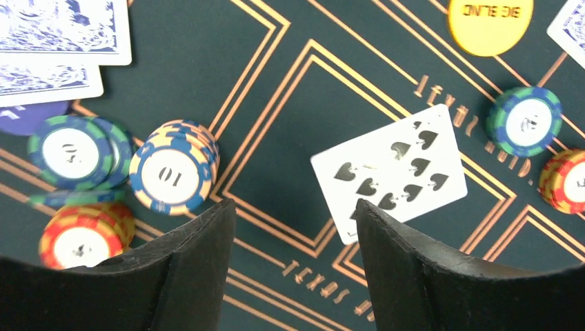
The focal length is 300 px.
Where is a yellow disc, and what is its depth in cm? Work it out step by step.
Location: (488, 22)
Opposite edges: (450, 28), (527, 28)
Size in the image = 527 - 450 = 77 px
Physical size: about 4.5 cm
Distance from the camera = focal length * physical size / size in the image = 300 * 4.5 / 77 = 17.5 cm
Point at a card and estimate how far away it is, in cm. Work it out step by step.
Location: (394, 168)
Opposite edges: (326, 201), (457, 148)
Size in the image = sqrt((457 - 326)^2 + (201 - 148)^2) = 141 px
Physical size: about 8.9 cm
Distance from the camera = focal length * physical size / size in the image = 300 * 8.9 / 141 = 18.9 cm
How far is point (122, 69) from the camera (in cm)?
15.6
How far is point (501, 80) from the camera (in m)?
0.179
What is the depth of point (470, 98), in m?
0.180
